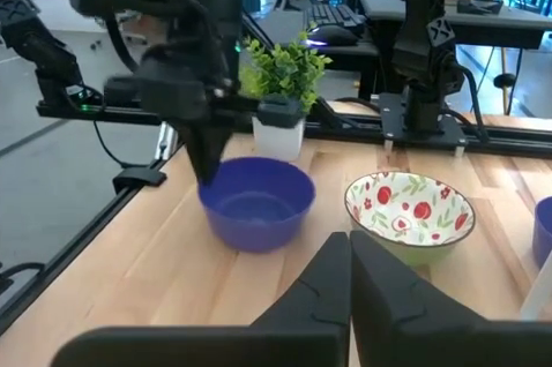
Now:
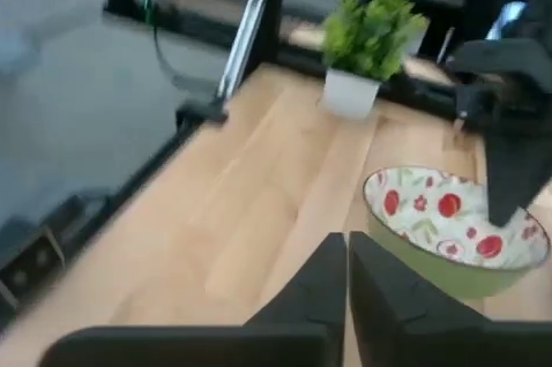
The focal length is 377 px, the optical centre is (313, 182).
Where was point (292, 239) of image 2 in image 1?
[235, 270]
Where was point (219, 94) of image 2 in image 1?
[156, 157]
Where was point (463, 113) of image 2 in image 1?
[390, 135]
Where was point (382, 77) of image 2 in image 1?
[304, 111]
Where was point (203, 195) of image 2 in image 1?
[142, 248]
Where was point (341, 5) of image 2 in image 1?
[251, 58]
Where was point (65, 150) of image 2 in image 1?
hidden
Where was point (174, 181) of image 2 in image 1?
[112, 241]
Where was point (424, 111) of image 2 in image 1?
[355, 141]
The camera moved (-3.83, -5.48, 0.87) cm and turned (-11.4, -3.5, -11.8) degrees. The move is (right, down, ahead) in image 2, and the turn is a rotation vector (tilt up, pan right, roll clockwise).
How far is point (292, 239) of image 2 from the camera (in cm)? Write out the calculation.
Match in image 1: (235, 270)
Lens distortion: small
Without the rotation = (235, 270) rotated by (11.4, 3.5, 11.8) degrees = (252, 179)
Disparity in y = 179 - 239 = -60 px
Pixels from centre = 179 - 182 = -3 px
Depth = (focal length * move down - pixels from centre * move ahead) / disparity = (377 * (-5.48) - (-3) * 0.87) / (-60) = (-2065.96 - (-2.61)) / (-60) = -2063.35 / (-60) = 34.4 cm
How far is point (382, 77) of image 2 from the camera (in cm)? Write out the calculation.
Match in image 1: (304, 111)
Lens distortion: small
Without the rotation = (304, 111) rotated by (11.4, 3.5, 11.8) degrees = (351, 32)
Disparity in y = 32 - 77 = -45 px
Pixels from centre = 32 - 182 = -150 px
Depth = (focal length * move down - pixels from centre * move ahead) / disparity = (377 * (-5.48) - (-150) * 0.87) / (-45) = (-2065.96 - (-130.5)) / (-45) = -1935.46 / (-45) = 43.0 cm
